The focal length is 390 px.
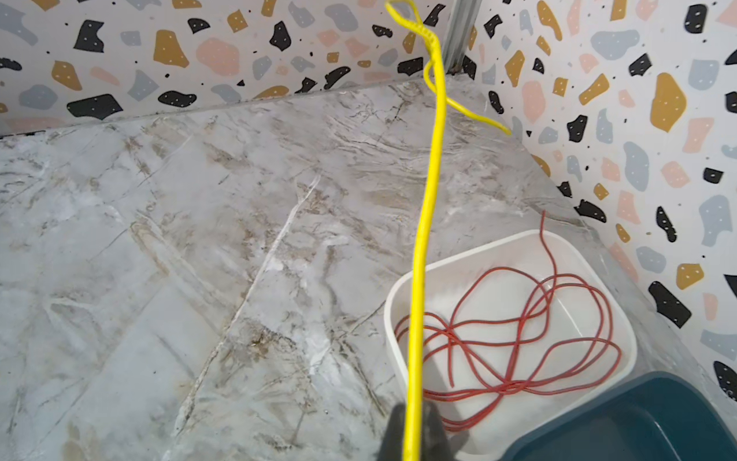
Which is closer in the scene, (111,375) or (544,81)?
(111,375)

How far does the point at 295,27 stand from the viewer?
59.4 centimetres

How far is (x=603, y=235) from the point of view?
0.540 m

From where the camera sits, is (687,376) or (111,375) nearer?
(111,375)

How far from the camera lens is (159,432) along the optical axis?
357 mm

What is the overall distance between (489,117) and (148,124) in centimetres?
50.4

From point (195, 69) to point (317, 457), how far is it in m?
0.512

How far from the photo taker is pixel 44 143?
1.659 feet

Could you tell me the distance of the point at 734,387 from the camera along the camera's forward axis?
1.402 ft

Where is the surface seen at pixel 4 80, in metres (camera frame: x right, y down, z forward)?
(-0.438, -0.175, 0.522)

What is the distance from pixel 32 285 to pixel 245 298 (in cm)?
19.0

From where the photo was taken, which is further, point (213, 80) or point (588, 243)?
point (213, 80)

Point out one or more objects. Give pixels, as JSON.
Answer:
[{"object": "yellow cable", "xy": [428, 192]}, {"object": "red cable", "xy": [499, 388]}]

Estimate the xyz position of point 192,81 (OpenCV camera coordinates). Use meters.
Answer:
(-0.257, -0.210, 0.604)

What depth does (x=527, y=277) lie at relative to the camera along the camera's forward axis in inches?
18.33

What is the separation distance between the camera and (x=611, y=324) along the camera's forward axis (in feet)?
1.286

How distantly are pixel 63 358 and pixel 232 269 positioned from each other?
0.147 metres

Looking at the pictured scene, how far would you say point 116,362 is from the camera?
15.07 inches
